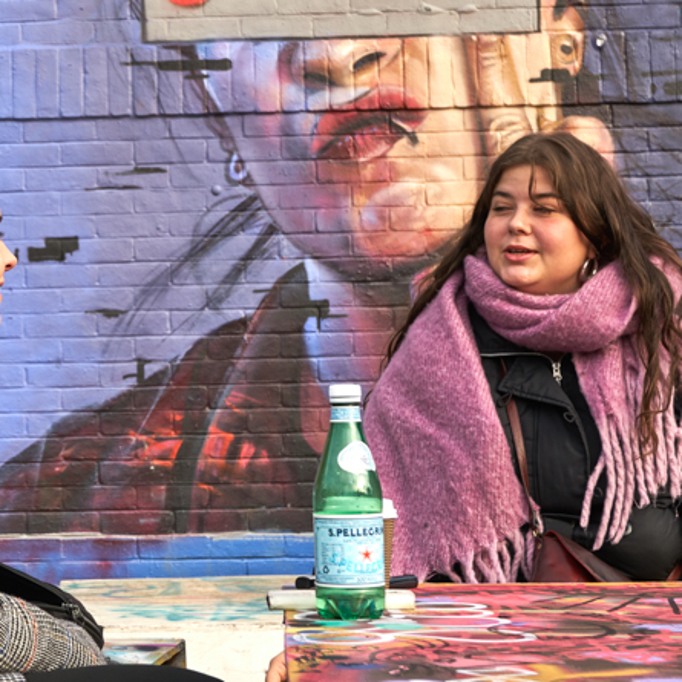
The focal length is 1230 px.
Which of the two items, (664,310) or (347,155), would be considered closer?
(664,310)

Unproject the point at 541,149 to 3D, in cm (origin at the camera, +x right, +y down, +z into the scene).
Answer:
(45, -43, 271)

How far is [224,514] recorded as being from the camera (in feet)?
15.9

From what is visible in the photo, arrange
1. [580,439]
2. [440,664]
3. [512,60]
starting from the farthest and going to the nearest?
[512,60] → [580,439] → [440,664]

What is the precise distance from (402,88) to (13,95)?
5.07 feet

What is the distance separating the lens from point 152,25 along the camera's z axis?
4.85 m

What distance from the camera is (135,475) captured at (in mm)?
4869

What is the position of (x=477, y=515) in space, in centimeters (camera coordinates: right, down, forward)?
(27, 34, 241)

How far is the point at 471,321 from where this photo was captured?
265 centimetres

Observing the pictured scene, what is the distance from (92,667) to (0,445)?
9.89 feet

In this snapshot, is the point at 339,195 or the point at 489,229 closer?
the point at 489,229

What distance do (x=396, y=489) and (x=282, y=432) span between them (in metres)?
2.31

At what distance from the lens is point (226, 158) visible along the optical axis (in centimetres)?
484

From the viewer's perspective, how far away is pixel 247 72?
483cm

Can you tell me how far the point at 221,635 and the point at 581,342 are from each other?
73.4 inches

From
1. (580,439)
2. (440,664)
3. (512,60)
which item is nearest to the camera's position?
(440,664)

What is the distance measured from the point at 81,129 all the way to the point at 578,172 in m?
2.75

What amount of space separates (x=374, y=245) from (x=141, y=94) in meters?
1.10

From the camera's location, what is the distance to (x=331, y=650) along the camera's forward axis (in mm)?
1691

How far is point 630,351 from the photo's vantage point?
253 cm

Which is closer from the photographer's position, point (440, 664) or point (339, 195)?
point (440, 664)

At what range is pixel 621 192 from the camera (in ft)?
8.79

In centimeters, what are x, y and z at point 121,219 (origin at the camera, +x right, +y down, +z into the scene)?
(-86, -48, 489)
